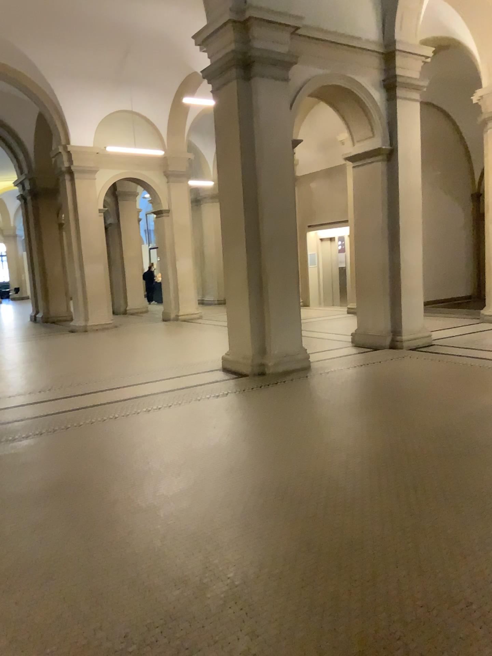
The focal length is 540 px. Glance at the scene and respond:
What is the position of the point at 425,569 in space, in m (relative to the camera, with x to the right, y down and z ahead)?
(0.88, 1.21, 2.65)

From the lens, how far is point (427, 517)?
315 centimetres

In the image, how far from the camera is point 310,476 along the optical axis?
150 inches

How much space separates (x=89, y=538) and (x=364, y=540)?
156 centimetres

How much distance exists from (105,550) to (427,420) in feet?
9.73

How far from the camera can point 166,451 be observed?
14.8ft

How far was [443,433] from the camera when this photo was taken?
443 centimetres

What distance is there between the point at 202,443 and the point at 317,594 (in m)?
2.25

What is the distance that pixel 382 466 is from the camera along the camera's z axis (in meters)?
3.90

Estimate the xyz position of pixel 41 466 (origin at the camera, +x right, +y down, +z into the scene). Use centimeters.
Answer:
(-163, 116, 435)

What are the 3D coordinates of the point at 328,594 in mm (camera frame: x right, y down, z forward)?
(382, 1258, 2500)

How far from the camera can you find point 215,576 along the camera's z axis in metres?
2.69

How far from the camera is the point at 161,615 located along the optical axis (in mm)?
2414

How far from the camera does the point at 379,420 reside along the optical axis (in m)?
4.85

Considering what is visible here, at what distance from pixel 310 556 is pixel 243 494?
2.79 ft

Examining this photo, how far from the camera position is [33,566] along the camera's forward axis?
9.43ft
